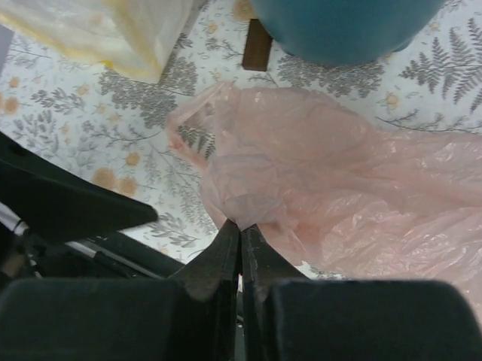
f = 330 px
In a straight line, how far is the bag at (123, 22) from the fingertips, in cm? Tell me briefly. Answer: The distance separating the bag at (123, 22) from the fingertips is 26.8 centimetres.
